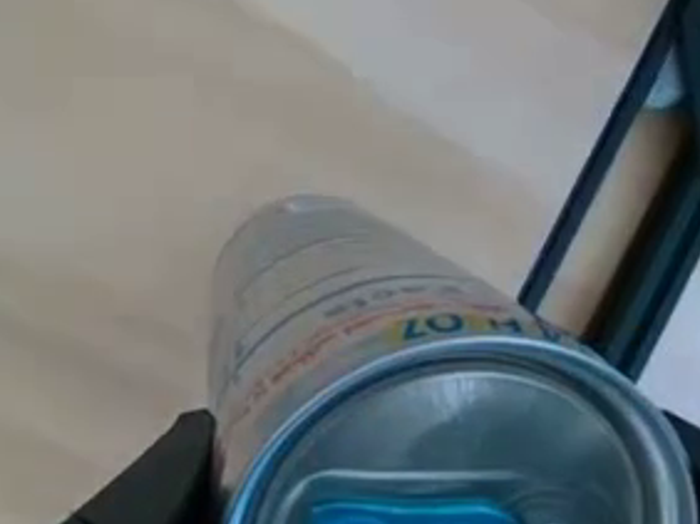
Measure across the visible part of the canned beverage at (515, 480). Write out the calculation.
Actual size ~ 4.7 cm
Edges: (236, 485), (685, 478)
Size in the image = sqrt((685 - 236)**2 + (485 - 478)**2) = 449 px
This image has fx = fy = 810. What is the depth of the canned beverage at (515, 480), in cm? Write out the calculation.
Distance from the camera = focal length * actual size / size in the image = 810 * 4.7 / 449 = 8.5 cm
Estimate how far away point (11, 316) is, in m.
0.27
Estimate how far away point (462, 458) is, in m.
0.08
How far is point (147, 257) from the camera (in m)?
0.23
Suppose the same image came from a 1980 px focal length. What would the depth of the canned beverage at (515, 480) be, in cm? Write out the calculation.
Distance from the camera = focal length * actual size / size in the image = 1980 * 4.7 / 449 = 20.7 cm
